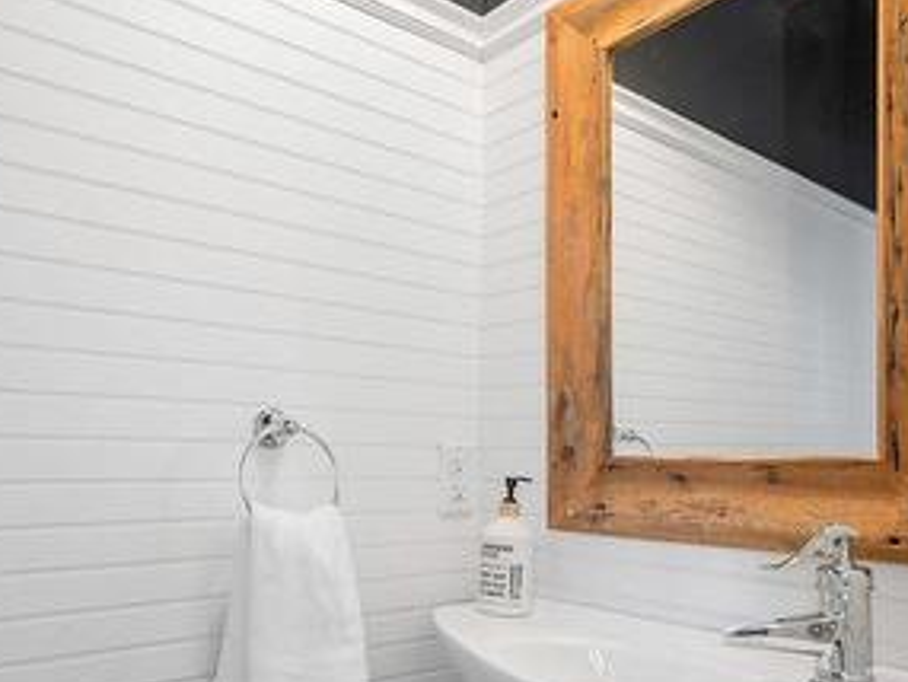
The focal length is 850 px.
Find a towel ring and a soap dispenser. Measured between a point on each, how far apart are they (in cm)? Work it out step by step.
Towel ring: pixel (272, 441), depth ≈ 110.6 cm
Soap dispenser: pixel (508, 559), depth ≈ 115.9 cm
Difference in the image plane ≈ 35.3 cm
Depth difference = 115.9 − 110.6 = 5.3 cm
Straight-line distance = √(difference in the image plane² + depth difference²) = √(35.3² + 5.3²) = 35.7 cm
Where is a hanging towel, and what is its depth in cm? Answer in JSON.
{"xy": [291, 670], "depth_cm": 100.3}
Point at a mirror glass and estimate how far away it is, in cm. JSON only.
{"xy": [753, 218], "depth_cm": 103.3}
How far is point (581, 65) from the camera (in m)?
1.162
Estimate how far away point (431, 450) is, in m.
1.265
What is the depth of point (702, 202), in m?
1.089
